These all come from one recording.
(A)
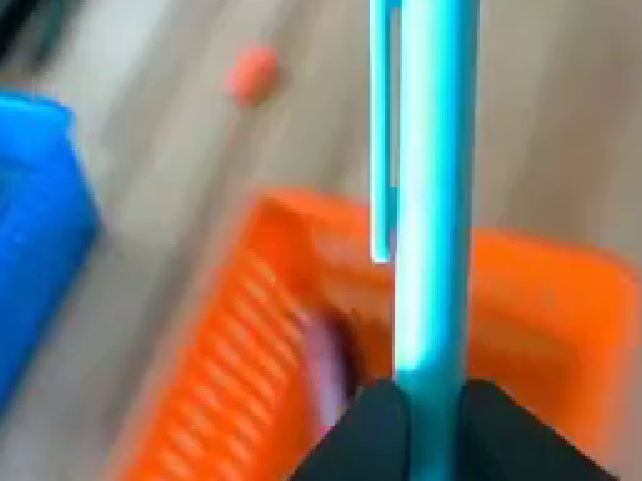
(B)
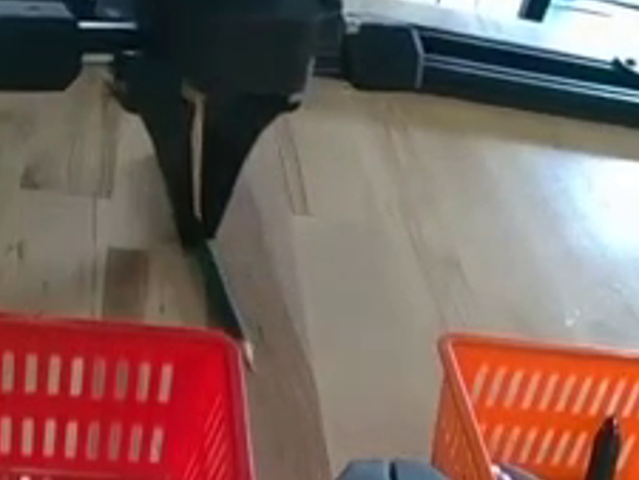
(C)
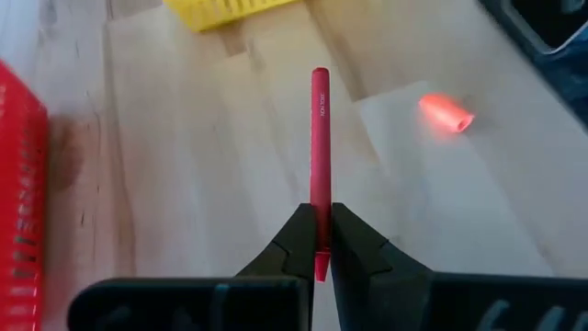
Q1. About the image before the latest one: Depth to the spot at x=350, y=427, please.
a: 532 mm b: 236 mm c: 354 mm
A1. c: 354 mm

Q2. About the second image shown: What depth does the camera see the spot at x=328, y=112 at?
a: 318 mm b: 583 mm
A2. b: 583 mm

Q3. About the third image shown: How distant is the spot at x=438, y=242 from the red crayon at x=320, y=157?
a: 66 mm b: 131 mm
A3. a: 66 mm

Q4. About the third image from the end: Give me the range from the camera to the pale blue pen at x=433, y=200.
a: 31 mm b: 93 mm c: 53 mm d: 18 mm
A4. b: 93 mm

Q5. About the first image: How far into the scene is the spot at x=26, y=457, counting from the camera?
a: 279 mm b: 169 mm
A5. a: 279 mm

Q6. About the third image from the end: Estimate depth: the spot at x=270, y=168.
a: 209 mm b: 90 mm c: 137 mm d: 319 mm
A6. d: 319 mm

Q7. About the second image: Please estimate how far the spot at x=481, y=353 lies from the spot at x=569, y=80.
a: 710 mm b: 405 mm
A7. b: 405 mm

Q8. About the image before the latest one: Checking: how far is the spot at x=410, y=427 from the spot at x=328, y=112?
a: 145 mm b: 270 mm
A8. b: 270 mm

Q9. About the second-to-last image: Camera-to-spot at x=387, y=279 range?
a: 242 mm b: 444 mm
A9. b: 444 mm

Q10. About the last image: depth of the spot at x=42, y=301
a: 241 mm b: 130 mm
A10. b: 130 mm

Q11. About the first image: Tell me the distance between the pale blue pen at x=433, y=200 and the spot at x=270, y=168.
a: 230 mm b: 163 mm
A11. a: 230 mm

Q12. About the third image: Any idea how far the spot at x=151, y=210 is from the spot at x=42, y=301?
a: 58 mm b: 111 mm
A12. a: 58 mm

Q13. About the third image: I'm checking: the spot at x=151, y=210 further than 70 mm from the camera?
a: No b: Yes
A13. b: Yes

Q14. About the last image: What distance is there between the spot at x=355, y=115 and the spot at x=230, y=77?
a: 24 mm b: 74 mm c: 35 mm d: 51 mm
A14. b: 74 mm

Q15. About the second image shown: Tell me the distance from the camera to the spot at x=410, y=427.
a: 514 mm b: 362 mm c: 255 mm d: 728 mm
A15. b: 362 mm

